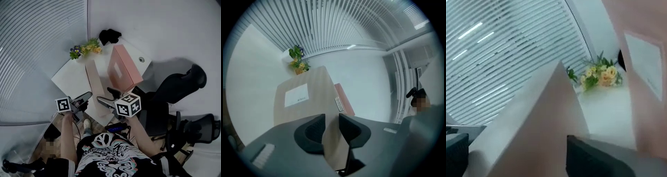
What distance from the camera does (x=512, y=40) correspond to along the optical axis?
1.574 feet

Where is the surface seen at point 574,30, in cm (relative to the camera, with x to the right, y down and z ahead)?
(10.6, -28.8, 57.1)

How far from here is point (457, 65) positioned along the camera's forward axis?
1.368ft

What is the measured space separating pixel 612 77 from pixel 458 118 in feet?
2.591

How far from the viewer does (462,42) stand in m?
0.394

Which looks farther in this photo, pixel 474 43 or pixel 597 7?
pixel 597 7

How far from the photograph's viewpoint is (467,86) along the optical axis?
0.464m

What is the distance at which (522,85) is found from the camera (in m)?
0.559

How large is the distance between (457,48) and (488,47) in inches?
6.46

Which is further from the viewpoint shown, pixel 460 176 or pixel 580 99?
pixel 580 99

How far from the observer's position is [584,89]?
55.4cm

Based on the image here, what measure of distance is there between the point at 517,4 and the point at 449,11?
1.127 feet

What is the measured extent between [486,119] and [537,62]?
42.0 centimetres

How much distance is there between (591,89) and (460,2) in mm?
743

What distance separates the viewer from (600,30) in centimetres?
56.9

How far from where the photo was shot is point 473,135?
11.7 cm

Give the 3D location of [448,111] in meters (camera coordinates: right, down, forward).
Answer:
(-0.594, 0.152, 0.460)

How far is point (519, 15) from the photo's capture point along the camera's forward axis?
457 millimetres

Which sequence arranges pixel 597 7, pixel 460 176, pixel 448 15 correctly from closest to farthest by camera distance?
pixel 460 176, pixel 448 15, pixel 597 7

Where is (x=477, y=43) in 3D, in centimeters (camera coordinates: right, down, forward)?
(-35.4, -21.1, 42.6)

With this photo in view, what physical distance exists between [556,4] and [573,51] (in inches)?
9.79

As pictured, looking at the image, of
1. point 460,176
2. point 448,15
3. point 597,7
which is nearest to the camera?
point 460,176

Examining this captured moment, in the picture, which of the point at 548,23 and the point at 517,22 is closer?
the point at 517,22
